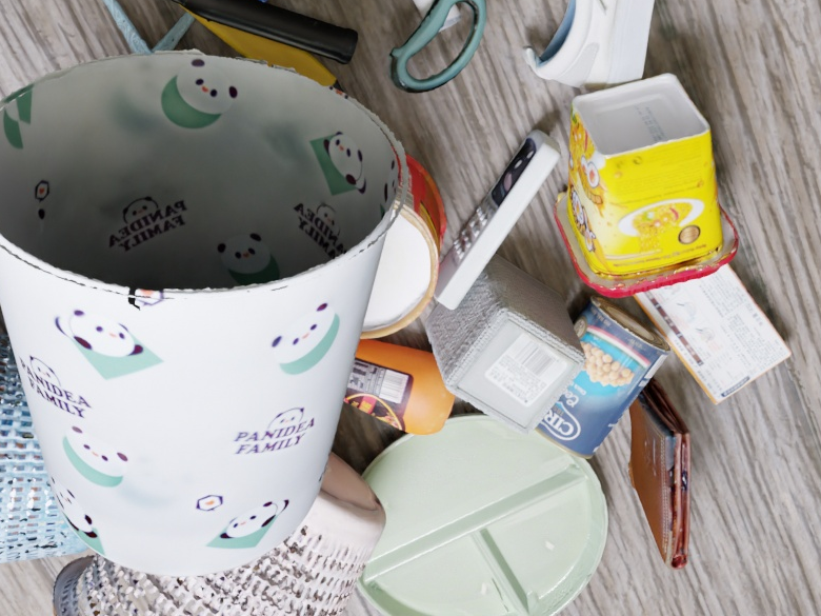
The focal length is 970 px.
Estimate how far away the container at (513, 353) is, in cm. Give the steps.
Endpoints: (434, 306), (556, 401)
Real span ≈ 11.9 cm
Span in the image = √((556 - 434)² + (401 - 306)²) = 155 px
Distance = focal length · real span / span in the image = 970 · 11.9 / 155 = 74.5 cm
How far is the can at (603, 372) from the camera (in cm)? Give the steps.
Endpoints: (635, 319), (551, 440)
Real span ≈ 11.8 cm
Span in the image = √((635 - 551)² + (440 - 319)²) = 147 px
Distance = focal length · real span / span in the image = 970 · 11.8 / 147 = 77.9 cm
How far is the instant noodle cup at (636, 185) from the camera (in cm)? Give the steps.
Endpoints: (611, 87), (662, 286)
Real span ≈ 14.7 cm
Span in the image = √((662 - 611)² + (286 - 87)²) = 205 px
Distance = focal length · real span / span in the image = 970 · 14.7 / 205 = 69.6 cm
